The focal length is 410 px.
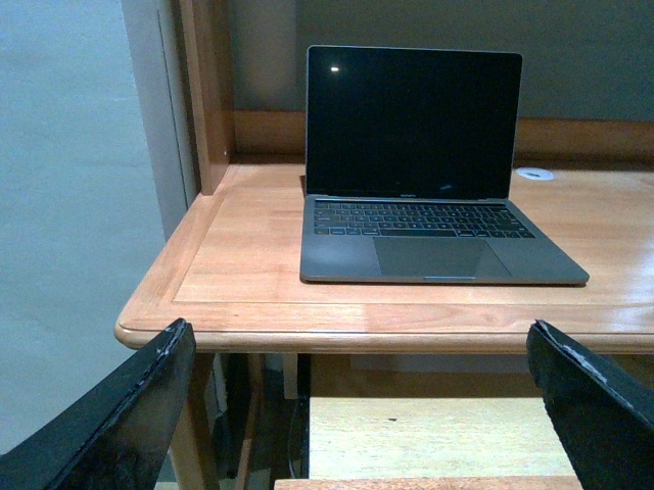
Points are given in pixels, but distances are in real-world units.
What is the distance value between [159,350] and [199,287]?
1.039 ft

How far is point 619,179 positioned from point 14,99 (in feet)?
3.020

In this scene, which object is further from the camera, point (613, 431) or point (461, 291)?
point (461, 291)

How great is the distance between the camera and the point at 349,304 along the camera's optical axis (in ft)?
1.182

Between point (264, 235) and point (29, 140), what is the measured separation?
360 mm

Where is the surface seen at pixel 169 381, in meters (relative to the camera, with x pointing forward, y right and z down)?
(0.085, -0.033, 0.027)

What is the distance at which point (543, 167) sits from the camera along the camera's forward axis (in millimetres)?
724

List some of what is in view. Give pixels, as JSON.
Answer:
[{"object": "laptop", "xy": [429, 174]}]

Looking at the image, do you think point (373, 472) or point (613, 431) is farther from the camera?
point (373, 472)

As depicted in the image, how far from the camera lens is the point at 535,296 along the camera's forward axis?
1.246 feet

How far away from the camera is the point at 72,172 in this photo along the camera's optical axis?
0.571 m

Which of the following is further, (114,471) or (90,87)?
(90,87)

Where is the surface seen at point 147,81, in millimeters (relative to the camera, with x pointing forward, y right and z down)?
(529, -234, -222)

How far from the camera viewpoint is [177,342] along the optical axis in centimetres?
8.9

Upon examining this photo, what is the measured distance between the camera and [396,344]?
33.1 centimetres

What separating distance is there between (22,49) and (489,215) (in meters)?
0.616

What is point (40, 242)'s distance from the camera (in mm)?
623

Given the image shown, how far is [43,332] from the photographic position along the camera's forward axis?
72.1 cm
